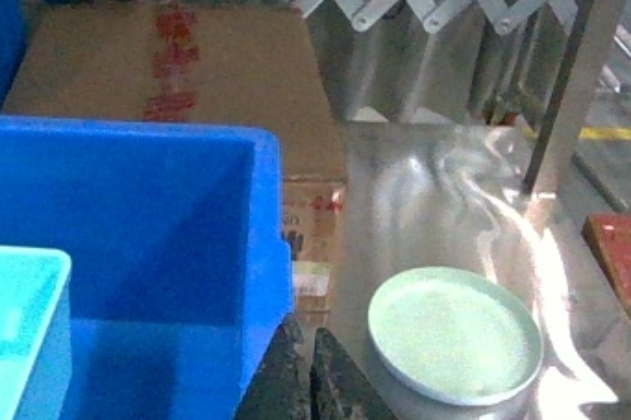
Query: Is the 3 in opening of the gripper too small for the green plate at (452, 333)? True or false?
Result: true
Query: To reach the blue box at (148, 350), which way would the green plate at (452, 333) need to slide across the image, right or left?
Result: left
Query: Taking the green plate at (452, 333) as the reference, is the blue box at (148, 350) farther or closer from the camera's point of view?
Result: closer
